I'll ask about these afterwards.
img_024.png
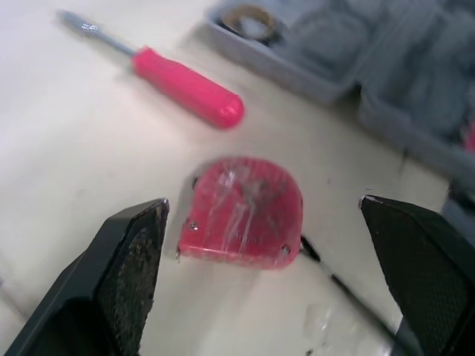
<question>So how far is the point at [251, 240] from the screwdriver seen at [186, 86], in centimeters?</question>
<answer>Approximately 10.4 centimeters.</answer>
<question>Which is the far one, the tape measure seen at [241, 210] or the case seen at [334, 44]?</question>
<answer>The case.</answer>
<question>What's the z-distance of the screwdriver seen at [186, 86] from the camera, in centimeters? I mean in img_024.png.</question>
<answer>Approximately 18.0 centimeters.</answer>
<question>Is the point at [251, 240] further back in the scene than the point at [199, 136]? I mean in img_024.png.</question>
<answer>No.</answer>
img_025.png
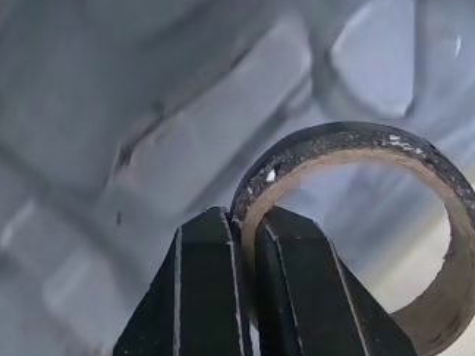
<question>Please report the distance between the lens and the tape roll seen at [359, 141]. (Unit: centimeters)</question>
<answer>Approximately 8.1 centimeters.</answer>
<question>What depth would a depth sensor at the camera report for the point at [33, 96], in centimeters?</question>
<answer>Approximately 13.1 centimeters.</answer>
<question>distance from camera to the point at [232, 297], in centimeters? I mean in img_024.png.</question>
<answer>Approximately 13.4 centimeters.</answer>
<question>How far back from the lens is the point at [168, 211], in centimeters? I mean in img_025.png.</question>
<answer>Approximately 14.0 centimeters.</answer>
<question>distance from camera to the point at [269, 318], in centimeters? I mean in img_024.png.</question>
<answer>Approximately 13.1 centimeters.</answer>
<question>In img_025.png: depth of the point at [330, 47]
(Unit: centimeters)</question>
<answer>Approximately 13.5 centimeters.</answer>
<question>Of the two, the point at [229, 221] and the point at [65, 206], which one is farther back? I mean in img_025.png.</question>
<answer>The point at [65, 206].</answer>
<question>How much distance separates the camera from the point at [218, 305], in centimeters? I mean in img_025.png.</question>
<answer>Approximately 6.8 centimeters.</answer>
